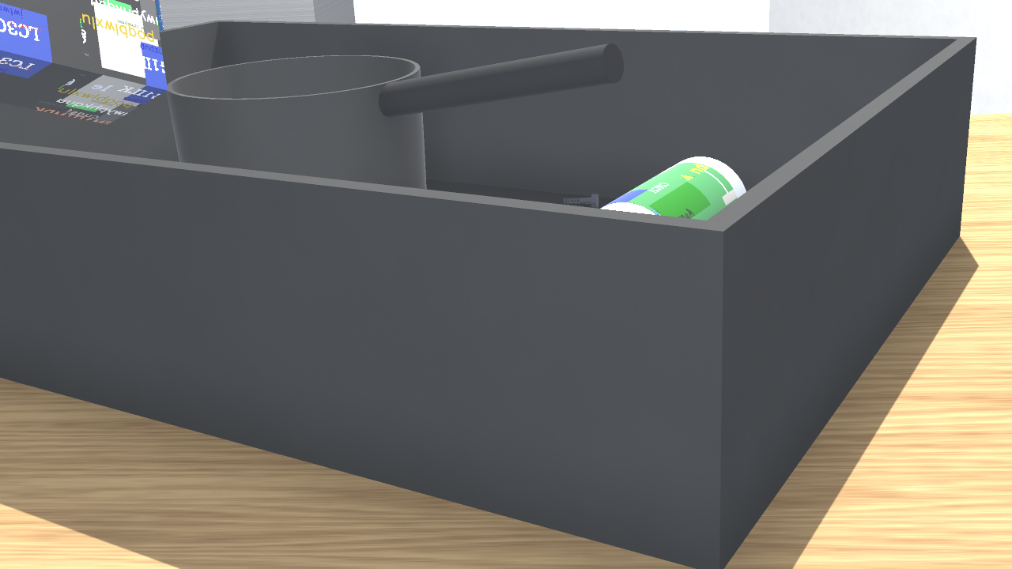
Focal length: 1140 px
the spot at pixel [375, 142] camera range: 72.9 cm.
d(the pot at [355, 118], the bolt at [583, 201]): 17.1 cm.
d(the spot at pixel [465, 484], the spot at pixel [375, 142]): 35.0 cm.
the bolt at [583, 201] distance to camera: 78.7 cm.
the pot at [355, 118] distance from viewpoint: 71.5 cm.
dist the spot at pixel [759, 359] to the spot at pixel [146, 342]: 26.9 cm.
